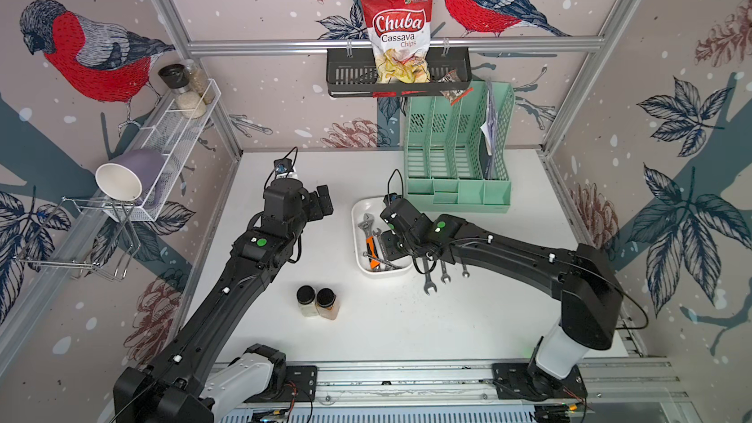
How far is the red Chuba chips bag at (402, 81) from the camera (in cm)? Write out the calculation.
Endpoints: (376, 82), (428, 80)
Actual size ≈ 14.4 cm
Apparent size = √((428 − 376)² + (82 − 80)²) = 52 px
Focal length ≈ 330 px
Depth = focal length × actual size / apparent size = 330 × 14.4 / 52 = 91.4 cm
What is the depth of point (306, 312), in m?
0.840
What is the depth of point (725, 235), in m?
0.643
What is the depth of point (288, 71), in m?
1.029
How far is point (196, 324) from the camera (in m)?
0.440
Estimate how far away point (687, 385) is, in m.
0.735
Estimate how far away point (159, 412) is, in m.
0.368
